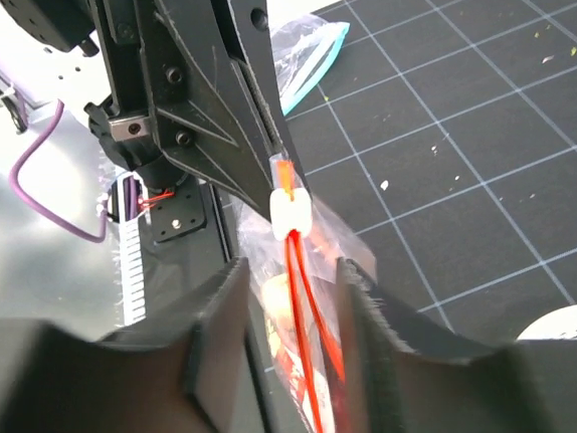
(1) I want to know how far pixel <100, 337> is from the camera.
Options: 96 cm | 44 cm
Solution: 44 cm
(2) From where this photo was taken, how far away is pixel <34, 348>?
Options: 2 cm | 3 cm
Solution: 3 cm
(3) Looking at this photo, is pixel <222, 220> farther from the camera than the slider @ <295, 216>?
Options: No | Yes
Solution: Yes
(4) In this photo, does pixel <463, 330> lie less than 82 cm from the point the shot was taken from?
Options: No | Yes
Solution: Yes
